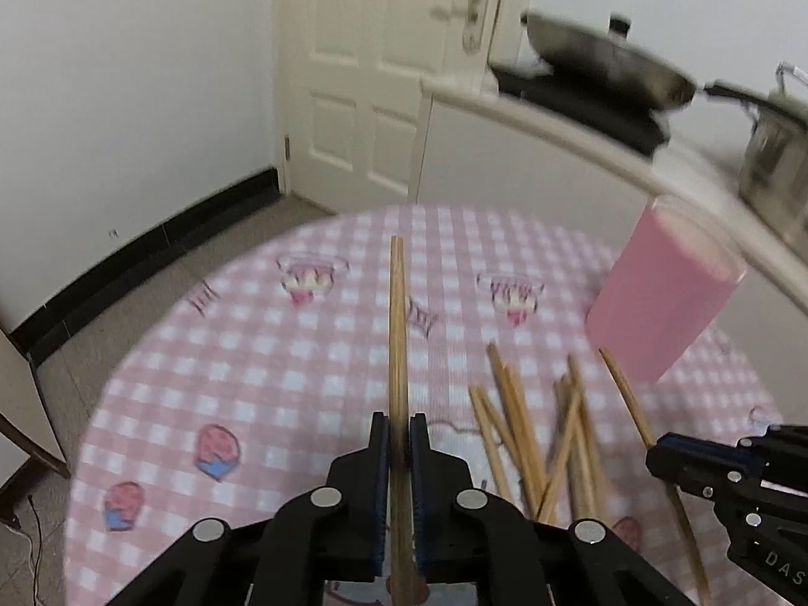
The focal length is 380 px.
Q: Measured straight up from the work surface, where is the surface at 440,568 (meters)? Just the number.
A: 0.106
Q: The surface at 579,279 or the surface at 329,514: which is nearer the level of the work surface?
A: surface at 579,279
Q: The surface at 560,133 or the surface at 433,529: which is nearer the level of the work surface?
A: surface at 560,133
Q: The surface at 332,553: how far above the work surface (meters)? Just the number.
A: 0.106
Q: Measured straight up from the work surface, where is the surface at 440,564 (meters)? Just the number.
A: 0.108
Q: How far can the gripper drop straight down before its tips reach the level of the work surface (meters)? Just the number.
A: 0.065
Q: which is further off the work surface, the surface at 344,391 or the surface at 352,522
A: surface at 352,522
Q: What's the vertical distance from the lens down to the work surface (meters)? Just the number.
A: 0.186
